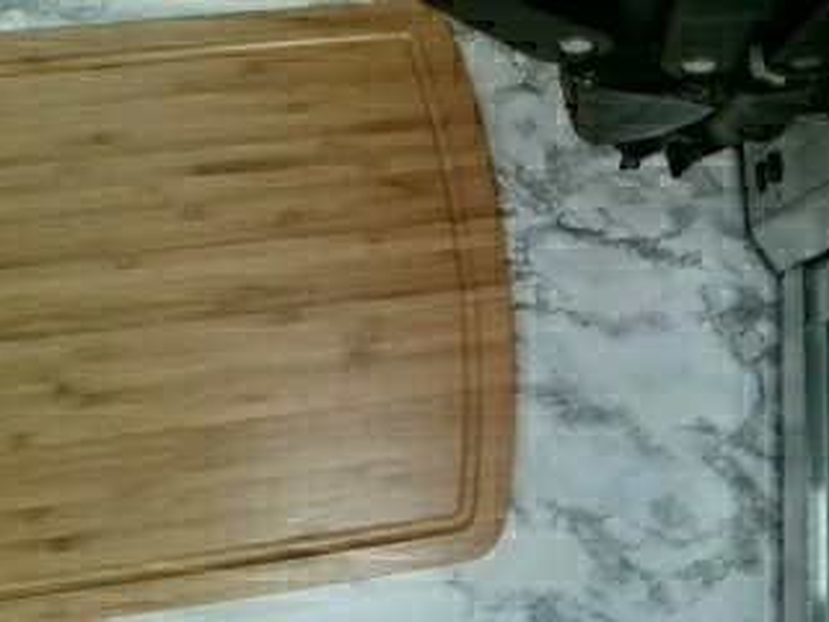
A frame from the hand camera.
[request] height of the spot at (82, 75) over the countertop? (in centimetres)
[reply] ~2.0 cm
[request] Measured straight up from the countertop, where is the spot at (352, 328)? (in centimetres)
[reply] ~1.8 cm
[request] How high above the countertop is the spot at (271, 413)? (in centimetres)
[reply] ~1.8 cm
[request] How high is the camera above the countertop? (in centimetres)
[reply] ~42.7 cm
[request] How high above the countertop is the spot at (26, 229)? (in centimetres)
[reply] ~1.9 cm
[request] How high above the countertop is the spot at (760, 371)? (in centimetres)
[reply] ~0.0 cm
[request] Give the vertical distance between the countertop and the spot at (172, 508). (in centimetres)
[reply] ~1.7 cm
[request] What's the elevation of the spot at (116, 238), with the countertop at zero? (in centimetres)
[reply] ~1.9 cm
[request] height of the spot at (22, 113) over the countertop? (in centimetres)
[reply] ~2.0 cm
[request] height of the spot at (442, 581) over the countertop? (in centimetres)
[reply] ~0.0 cm
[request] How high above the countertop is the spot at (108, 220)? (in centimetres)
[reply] ~1.9 cm
